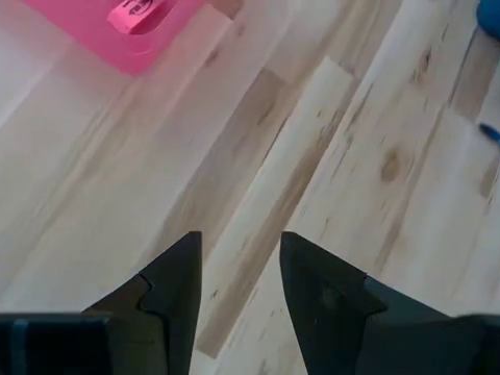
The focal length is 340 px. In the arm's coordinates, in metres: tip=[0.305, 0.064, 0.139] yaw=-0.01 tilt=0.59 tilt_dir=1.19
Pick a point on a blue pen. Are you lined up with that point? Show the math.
Blue pen: at (490, 131)
Spot straight below the gripper: (182, 254)
Offset right in the picture ≈ 0.329 m
Offset up in the picture ≈ 0.128 m
Picture right, in the arm's axes = (cos(yaw), sin(yaw)) = (cos(-0.01), sin(-0.01)) = (1.000, -0.010)
Picture up, in the arm's axes = (-sin(yaw), cos(yaw)) = (0.010, 1.000)
Move = offset right × picture right + offset up × picture up = 0.329 × (1.000, -0.010) + 0.128 × (0.010, 1.000) = (0.330, 0.125) m
Goal = tip + move = (0.305, 0.064) + (0.330, 0.125) = (0.635, 0.189) m
Length of the move = √(0.330² + 0.125²) = 0.353 m
Lined up (within 0.02 m)? 0.353 ≥ 0.02, so no
